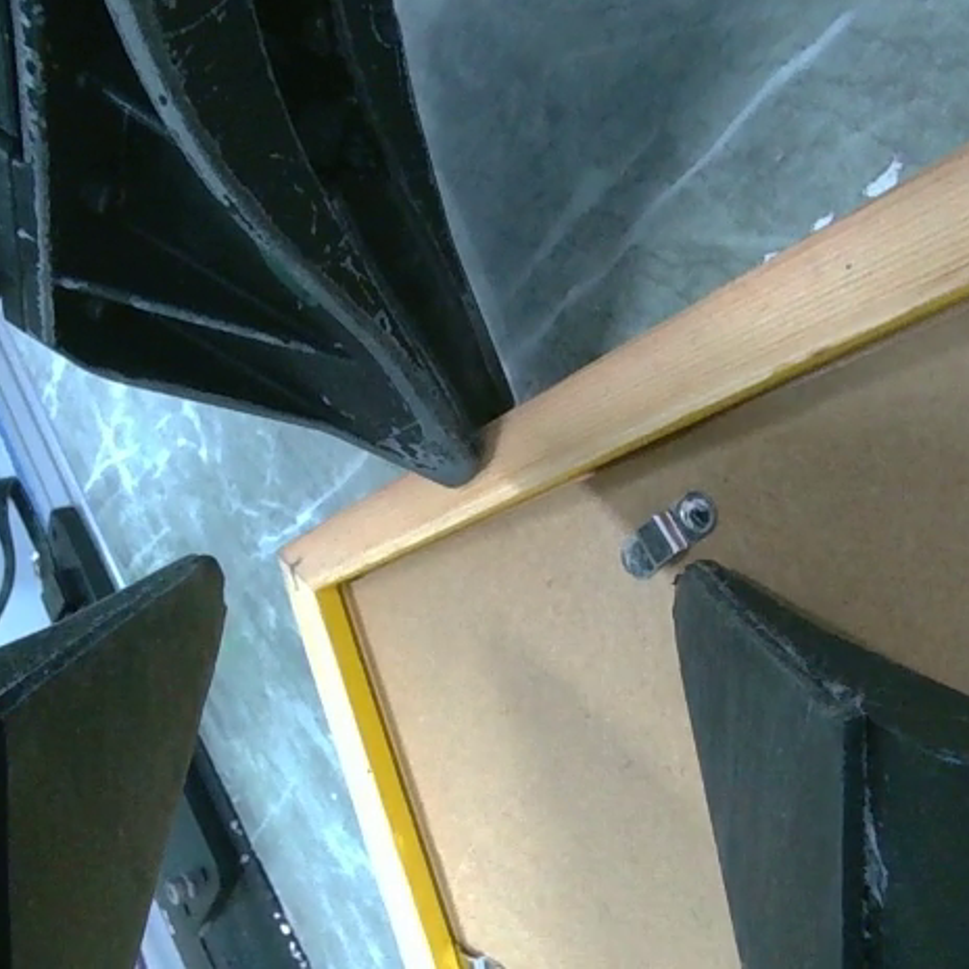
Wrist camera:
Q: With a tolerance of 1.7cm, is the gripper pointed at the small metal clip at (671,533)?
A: No.
